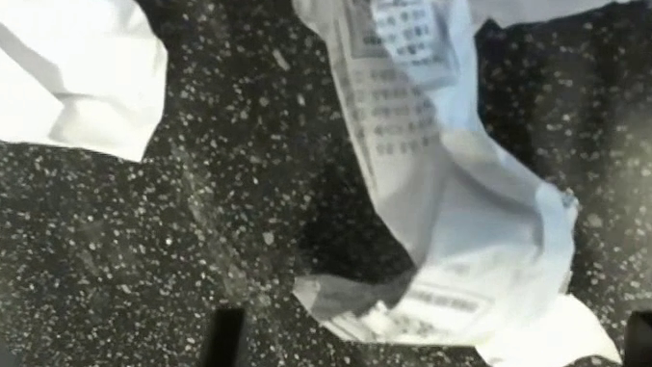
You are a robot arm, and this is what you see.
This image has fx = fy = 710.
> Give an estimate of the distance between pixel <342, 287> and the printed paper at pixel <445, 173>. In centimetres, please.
approx 7.8 centimetres
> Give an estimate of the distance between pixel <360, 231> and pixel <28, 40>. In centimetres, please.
approx 11.0 centimetres
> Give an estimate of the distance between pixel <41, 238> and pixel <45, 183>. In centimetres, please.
approx 2.7 centimetres
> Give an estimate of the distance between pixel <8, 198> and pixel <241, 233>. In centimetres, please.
approx 9.4 centimetres
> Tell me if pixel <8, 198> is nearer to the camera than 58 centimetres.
yep
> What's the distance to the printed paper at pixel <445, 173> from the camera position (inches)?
Around 6.4 inches.
